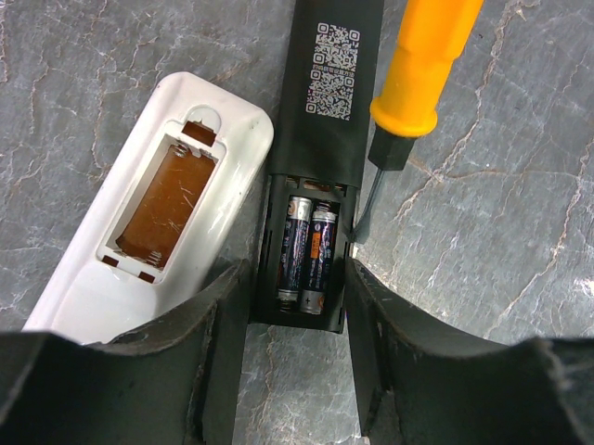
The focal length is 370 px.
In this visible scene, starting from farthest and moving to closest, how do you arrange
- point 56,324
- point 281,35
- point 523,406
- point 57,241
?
1. point 281,35
2. point 57,241
3. point 56,324
4. point 523,406

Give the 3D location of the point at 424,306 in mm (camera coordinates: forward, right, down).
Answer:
(165, 56, 38)

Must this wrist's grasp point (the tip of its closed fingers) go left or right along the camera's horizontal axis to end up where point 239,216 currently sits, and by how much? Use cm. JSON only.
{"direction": "left", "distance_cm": 2.4}

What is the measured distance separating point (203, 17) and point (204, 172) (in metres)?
0.073

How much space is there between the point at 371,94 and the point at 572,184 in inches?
4.70

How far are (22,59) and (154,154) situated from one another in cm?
7.3

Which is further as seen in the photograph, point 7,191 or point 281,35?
point 281,35

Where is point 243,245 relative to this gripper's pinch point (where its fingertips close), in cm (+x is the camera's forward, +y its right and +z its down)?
(0.5, -2.3, -1.0)

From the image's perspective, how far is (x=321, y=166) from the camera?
0.148m

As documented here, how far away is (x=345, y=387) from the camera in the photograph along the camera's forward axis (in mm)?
156

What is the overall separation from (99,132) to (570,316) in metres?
0.233

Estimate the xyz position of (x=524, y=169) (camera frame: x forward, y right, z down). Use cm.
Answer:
(18.1, 11.2, -2.7)

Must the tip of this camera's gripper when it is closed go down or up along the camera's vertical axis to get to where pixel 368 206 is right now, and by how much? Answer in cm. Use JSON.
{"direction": "up", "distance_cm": 2.7}

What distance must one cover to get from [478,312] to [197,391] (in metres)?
0.142

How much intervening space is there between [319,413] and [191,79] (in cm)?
14.5

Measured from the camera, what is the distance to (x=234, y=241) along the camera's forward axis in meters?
0.153

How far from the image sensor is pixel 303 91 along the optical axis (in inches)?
5.89

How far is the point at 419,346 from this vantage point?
0.215ft

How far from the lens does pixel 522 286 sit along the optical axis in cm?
17.5

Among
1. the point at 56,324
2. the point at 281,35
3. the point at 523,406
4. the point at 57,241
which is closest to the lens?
the point at 523,406

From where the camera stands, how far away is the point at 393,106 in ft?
0.322

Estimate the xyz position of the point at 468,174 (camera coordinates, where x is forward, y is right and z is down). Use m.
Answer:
(0.175, 0.080, -0.024)

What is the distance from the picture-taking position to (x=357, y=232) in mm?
154

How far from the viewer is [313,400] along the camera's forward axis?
15.3 centimetres

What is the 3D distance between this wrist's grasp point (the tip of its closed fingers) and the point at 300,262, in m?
0.004

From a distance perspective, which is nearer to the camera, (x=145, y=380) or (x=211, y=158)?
(x=145, y=380)
